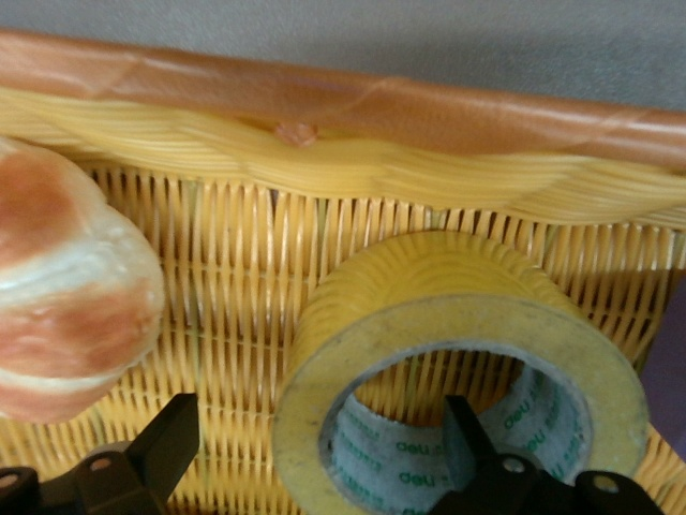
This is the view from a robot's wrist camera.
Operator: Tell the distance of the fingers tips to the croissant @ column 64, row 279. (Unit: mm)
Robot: 102 mm.
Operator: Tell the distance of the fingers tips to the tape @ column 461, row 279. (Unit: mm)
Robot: 86 mm.
